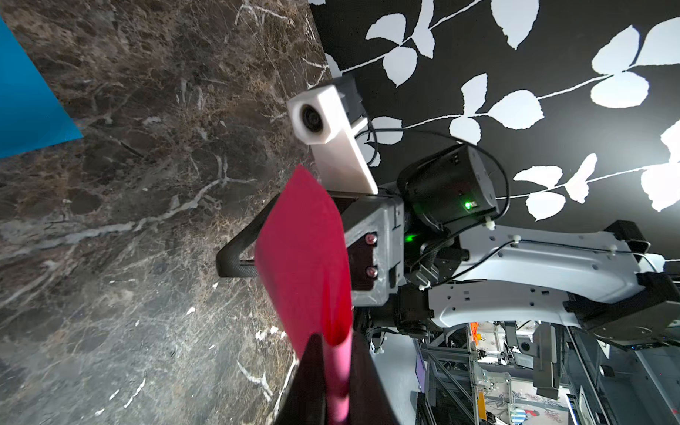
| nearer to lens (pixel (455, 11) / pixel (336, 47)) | Pixel (455, 11). |
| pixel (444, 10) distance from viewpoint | 20 inches. |
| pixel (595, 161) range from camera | 22 inches. |
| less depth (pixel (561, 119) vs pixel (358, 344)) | Pixel (358, 344). |
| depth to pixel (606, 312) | 11 inches. |
